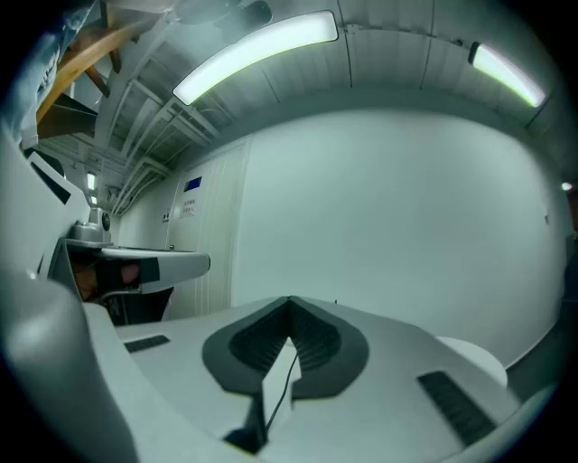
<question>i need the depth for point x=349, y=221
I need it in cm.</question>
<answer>62.4 centimetres</answer>
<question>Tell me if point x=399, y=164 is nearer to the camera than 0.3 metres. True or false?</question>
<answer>False</answer>
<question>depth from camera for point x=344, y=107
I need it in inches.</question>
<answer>31.5 inches</answer>
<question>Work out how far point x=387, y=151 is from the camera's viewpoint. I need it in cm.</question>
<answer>63.6 centimetres</answer>
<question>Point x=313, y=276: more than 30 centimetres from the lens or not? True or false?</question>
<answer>True</answer>
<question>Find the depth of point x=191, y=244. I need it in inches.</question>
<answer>35.6 inches</answer>
